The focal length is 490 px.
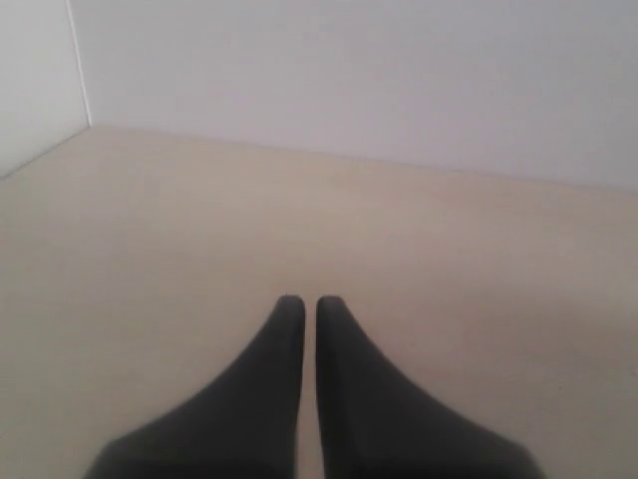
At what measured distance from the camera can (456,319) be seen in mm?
404

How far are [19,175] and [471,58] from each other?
0.569 m

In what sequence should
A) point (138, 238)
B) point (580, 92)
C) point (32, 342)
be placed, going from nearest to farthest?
point (32, 342) → point (138, 238) → point (580, 92)

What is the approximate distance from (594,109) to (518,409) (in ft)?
1.451

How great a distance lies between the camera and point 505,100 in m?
0.630

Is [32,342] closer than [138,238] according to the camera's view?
Yes

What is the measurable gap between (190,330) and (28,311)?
0.437 feet

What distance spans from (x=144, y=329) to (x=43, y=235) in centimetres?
18.7

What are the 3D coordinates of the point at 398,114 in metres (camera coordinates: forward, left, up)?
(0.665, -0.110, 0.139)

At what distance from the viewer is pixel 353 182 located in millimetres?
627

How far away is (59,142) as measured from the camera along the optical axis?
0.700m

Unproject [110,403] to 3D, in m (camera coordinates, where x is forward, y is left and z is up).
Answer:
(0.325, 0.136, -0.122)

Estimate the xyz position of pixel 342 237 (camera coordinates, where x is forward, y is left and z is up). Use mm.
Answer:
(510, -26, -21)

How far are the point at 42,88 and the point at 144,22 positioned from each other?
6.27 inches

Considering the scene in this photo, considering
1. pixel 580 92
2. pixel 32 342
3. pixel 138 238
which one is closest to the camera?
pixel 32 342

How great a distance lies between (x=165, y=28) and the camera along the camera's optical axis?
660 millimetres

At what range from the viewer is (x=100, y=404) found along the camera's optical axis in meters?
0.324

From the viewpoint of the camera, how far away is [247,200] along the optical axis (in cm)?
57.2

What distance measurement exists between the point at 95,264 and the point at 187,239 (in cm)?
8.6

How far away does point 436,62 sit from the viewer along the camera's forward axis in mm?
620

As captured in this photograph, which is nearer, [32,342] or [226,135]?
[32,342]

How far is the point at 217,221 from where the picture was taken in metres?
0.528
